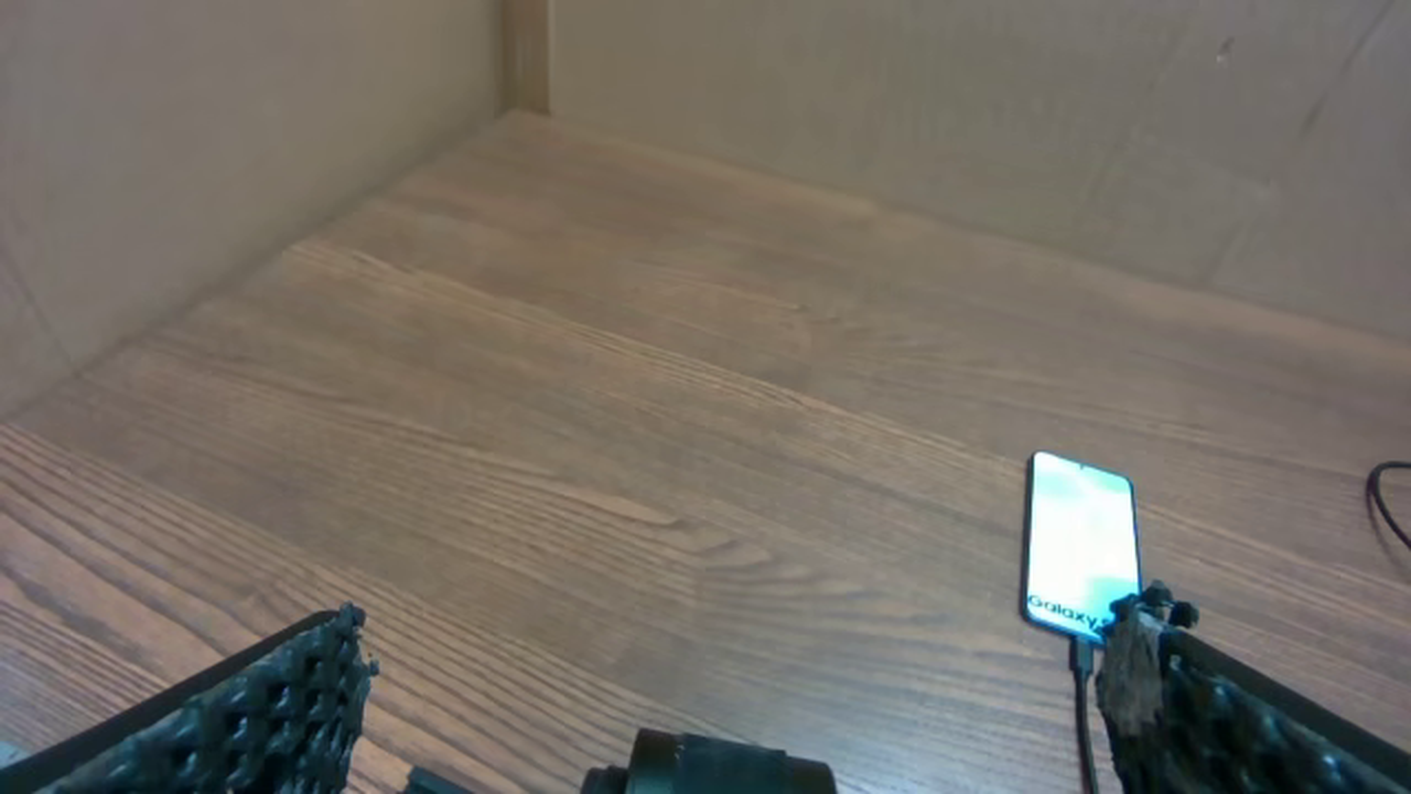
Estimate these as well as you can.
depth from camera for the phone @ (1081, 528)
51.2 cm.
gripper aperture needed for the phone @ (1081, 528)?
8.1 cm.
